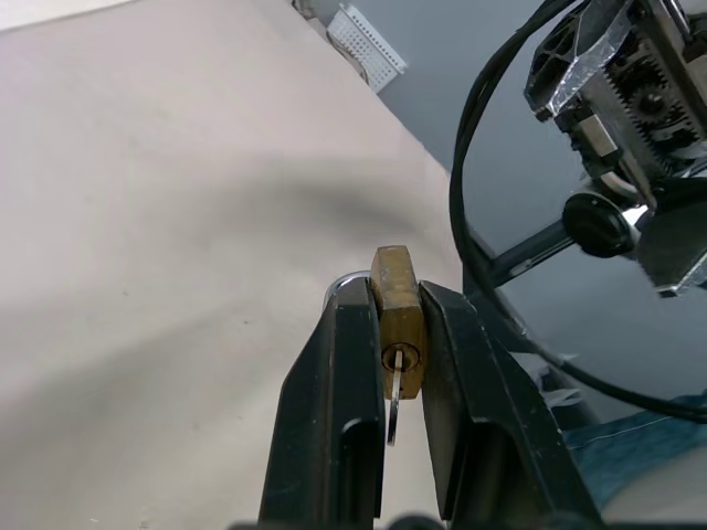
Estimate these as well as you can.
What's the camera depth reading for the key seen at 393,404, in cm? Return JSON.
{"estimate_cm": 8.5}
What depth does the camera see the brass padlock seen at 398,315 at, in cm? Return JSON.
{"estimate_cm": 8.6}
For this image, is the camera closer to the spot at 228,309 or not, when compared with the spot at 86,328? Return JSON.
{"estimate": false}
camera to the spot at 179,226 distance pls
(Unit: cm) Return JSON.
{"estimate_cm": 23.8}
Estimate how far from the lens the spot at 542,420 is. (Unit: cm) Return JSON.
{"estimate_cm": 6.2}
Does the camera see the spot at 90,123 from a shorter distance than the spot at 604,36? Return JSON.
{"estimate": false}
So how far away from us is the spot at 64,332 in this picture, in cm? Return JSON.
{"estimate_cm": 16.5}
